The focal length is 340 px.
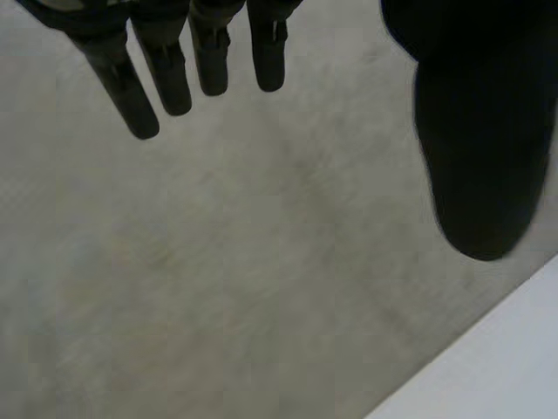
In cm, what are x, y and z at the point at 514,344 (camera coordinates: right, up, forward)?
(36.5, -20.5, 52.7)

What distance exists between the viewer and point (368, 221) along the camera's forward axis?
644 millimetres

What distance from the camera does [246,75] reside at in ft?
2.124

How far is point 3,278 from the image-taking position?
500 millimetres

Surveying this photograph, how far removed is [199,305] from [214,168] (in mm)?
233

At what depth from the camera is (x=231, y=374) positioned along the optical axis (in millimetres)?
542

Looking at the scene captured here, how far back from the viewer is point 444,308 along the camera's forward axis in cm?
64.4

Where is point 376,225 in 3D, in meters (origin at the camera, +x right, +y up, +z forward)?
(0.182, -0.025, 0.646)

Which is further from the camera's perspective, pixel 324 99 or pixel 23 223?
pixel 324 99

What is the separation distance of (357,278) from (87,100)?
1.835ft

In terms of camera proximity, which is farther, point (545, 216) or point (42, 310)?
point (545, 216)

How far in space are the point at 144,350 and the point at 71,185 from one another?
0.936 ft

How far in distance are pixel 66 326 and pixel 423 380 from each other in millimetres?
578

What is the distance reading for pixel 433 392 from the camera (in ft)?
1.740

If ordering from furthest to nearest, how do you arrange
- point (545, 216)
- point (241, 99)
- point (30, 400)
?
point (545, 216)
point (241, 99)
point (30, 400)

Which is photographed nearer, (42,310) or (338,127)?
(42,310)

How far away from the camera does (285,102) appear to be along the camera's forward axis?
654 mm

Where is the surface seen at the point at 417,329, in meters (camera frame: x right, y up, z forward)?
(0.252, -0.215, 0.625)

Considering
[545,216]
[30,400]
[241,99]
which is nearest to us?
[30,400]

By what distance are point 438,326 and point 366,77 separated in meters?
0.510

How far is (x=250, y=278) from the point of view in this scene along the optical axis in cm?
57.7

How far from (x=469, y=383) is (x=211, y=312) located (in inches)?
15.97

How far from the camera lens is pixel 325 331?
58.8 cm
